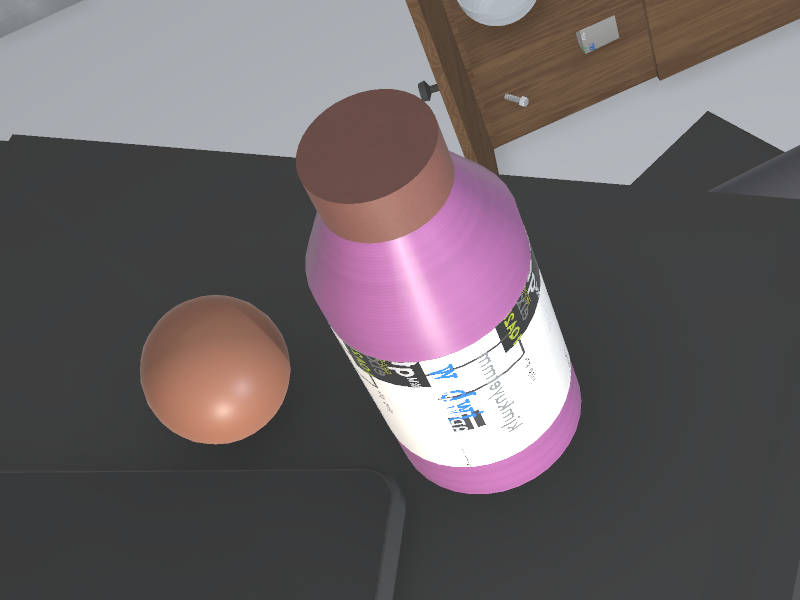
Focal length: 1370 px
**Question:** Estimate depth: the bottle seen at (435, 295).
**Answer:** 28.3 centimetres.

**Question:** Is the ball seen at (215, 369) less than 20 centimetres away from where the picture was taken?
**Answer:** No.

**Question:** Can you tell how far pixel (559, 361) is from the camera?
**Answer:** 32.8 centimetres.

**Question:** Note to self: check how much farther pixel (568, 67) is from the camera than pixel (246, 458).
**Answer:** 194.9 centimetres.

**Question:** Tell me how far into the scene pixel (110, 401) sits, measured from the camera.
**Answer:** 39.6 centimetres.

